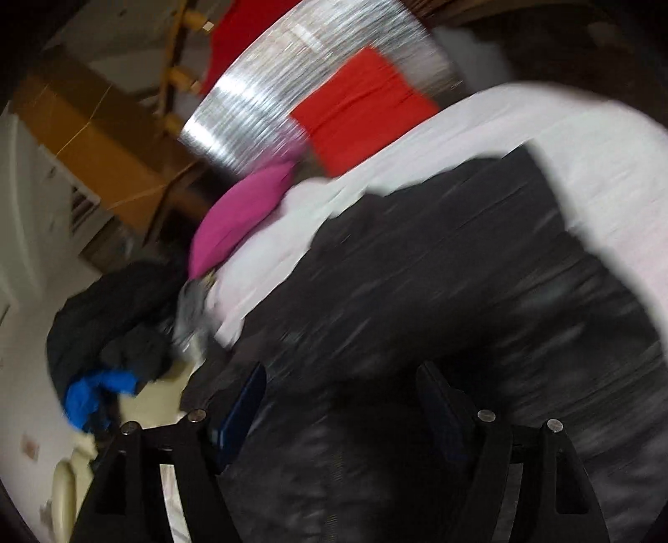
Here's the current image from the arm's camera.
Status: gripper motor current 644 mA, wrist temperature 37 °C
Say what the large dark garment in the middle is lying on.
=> On a white sheet
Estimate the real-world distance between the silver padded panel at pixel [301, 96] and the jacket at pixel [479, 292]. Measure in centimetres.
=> 93 centimetres
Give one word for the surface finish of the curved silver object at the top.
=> Shiny
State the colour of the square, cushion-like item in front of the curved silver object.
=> The square item is red.
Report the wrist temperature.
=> 37 °C
